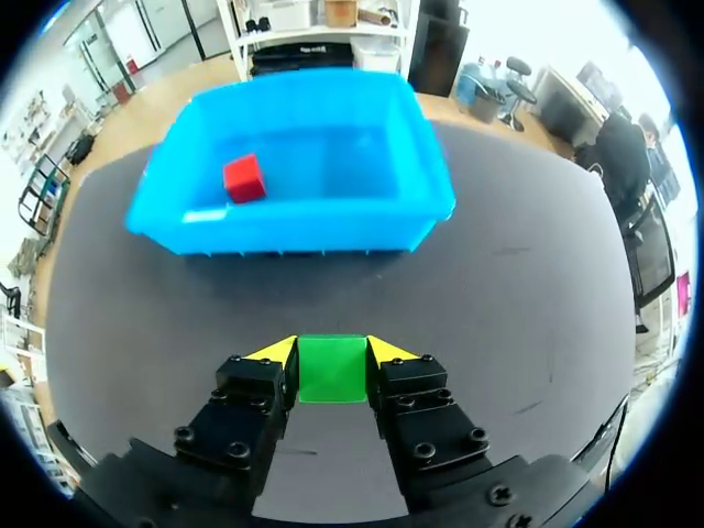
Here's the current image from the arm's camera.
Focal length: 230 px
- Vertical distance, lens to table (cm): 17
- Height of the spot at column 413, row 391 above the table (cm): 9
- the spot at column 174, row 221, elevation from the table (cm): 7
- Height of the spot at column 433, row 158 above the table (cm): 7
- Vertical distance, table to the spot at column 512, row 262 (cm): 0
